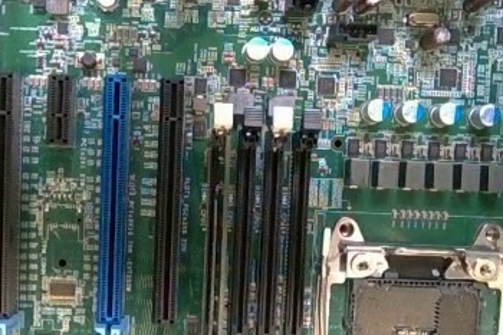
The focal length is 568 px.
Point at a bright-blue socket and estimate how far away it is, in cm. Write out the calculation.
Location: (114, 211)
Edges: (110, 327), (118, 74)
Size in pixels = √((118 − 110)² + (327 − 74)²) = 253 px
Actual size ≈ 9.1 cm
Distance = focal length × actual size / size in pixels = 568 × 9.1 / 253 = 20.4 cm
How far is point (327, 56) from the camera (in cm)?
21.0
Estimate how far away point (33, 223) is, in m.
0.213
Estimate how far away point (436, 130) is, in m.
0.211
